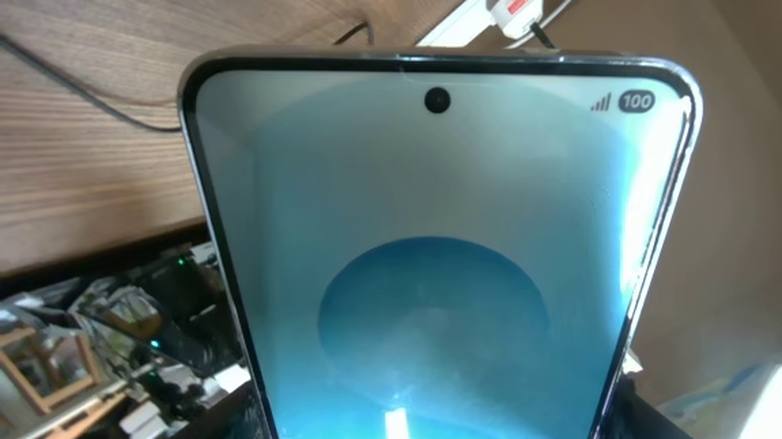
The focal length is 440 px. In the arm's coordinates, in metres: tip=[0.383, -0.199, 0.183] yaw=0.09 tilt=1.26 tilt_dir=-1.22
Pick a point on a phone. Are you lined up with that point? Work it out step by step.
Phone: pixel (439, 185)
Where the gripper would land if it went straight down: (431, 401)
Offset right in the picture: about 0.029 m
Offset up in the picture: about 0.028 m
Picture right, in the arm's axes = (cos(yaw), sin(yaw)) = (cos(0.09), sin(0.09)) = (0.996, 0.090)
Picture up, in the arm's axes = (-sin(yaw), cos(yaw)) = (-0.090, 0.996)
Move = offset right * picture right + offset up * picture up = 0.029 * (0.996, 0.090) + 0.028 * (-0.090, 0.996) = (0.026, 0.030) m
Goal = tip + move = (0.383, -0.199) + (0.026, 0.030) = (0.409, -0.169) m
Length of the move = sqrt(0.026^2 + 0.030^2) = 0.040 m
Lined up (within 0.02 m)? 0.040 >= 0.02, so no
